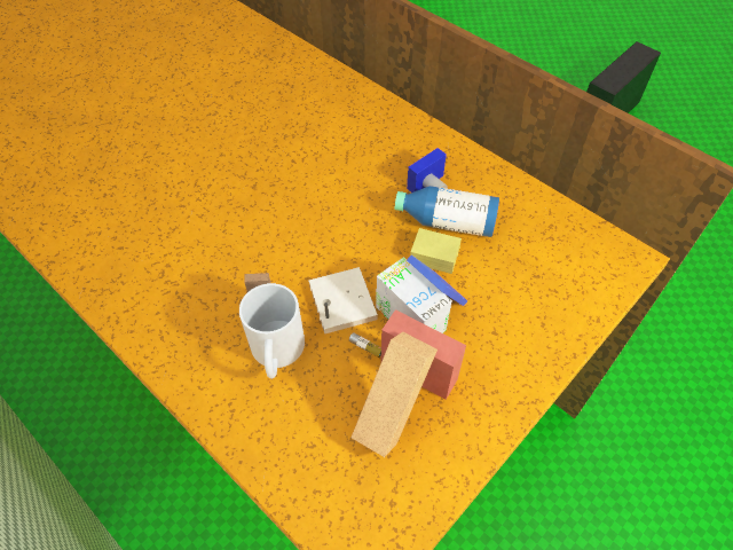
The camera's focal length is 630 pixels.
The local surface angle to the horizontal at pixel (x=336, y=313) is 0°.
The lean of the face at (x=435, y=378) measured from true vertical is 0°.
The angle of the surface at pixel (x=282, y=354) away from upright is 0°.
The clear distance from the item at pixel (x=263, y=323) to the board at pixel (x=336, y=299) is 3.0 centimetres.
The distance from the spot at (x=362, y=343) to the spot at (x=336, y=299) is 8.3 centimetres.
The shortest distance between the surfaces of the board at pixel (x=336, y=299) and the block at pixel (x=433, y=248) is 8.0 centimetres.
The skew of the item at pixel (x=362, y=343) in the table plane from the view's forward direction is 58°.
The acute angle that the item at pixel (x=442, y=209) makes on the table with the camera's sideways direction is 13°.
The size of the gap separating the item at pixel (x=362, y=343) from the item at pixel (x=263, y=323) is 6.3 centimetres.
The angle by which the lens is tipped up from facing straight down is 35°.
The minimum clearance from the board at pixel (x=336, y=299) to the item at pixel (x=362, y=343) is 1.6 centimetres.
